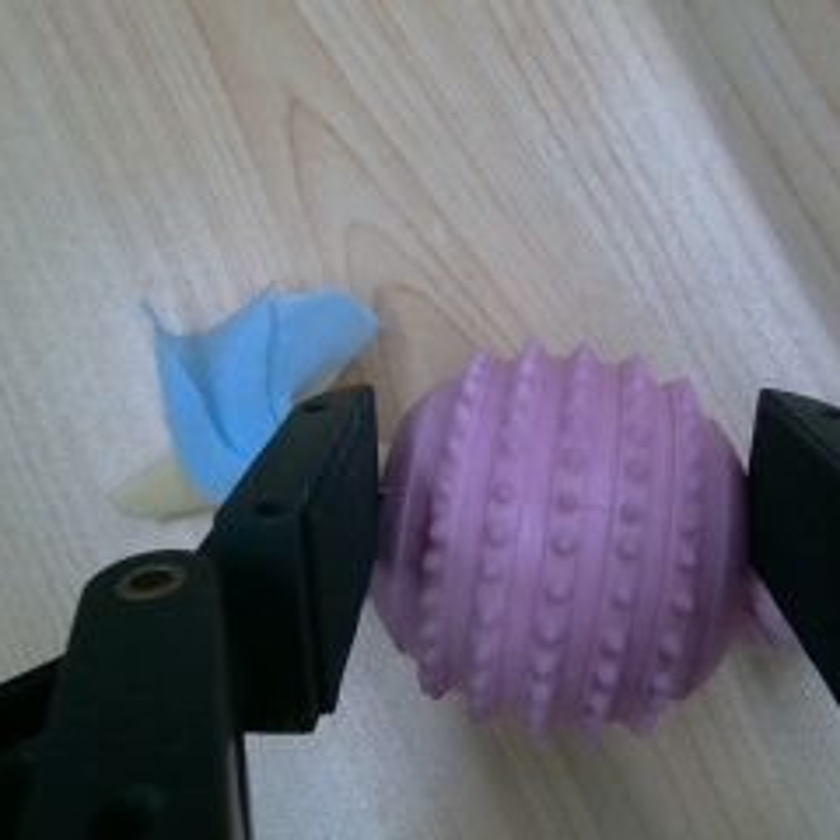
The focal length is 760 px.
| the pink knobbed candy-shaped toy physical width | 5cm. |
